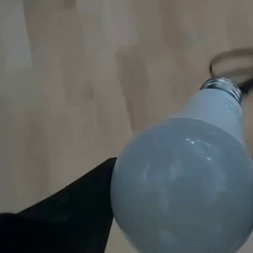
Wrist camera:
What is the distance that the fingertips are from the lightbulb at (184, 186)?
Roughly 0.036 m.
